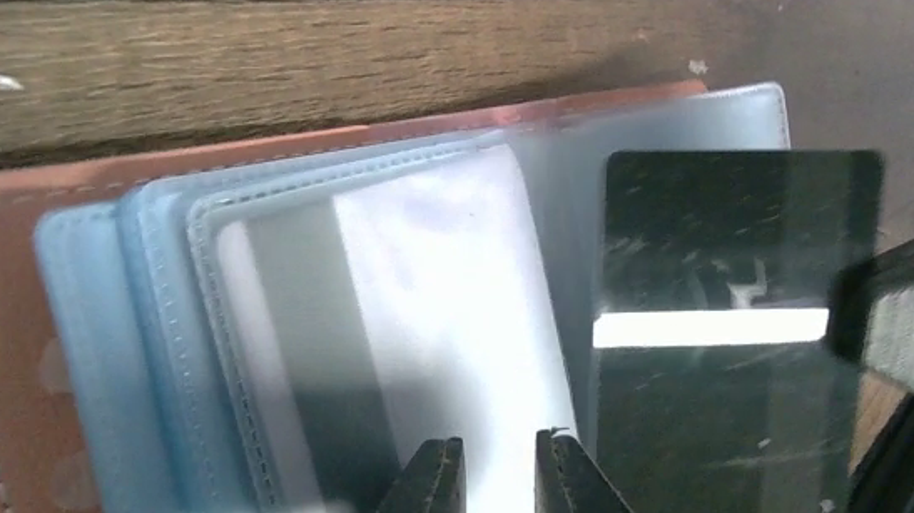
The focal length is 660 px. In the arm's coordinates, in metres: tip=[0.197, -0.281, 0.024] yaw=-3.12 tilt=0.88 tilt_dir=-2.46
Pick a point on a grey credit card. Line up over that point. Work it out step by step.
Grey credit card: at (726, 400)
Where the gripper would land: (472, 467)
Offset right in the picture: about 0.045 m
Offset up in the picture: about 0.006 m
Picture right, in the arm's axes = (cos(yaw), sin(yaw)) = (cos(-3.12), sin(-3.12)) = (-1.000, -0.022)
Picture up, in the arm's axes = (-sin(yaw), cos(yaw)) = (0.022, -1.000)
Move = offset right * picture right + offset up * picture up = 0.045 * (-1.000, -0.022) + 0.006 * (0.022, -1.000) = (-0.045, -0.007) m
Goal = tip + move = (0.197, -0.281) + (-0.045, -0.007) = (0.152, -0.288) m
Distance to move = sqrt((-0.045)^2 + (-0.007)^2) = 0.046 m
Lined up to begin with (within 0.02 m)? 0.046 >= 0.02, so no
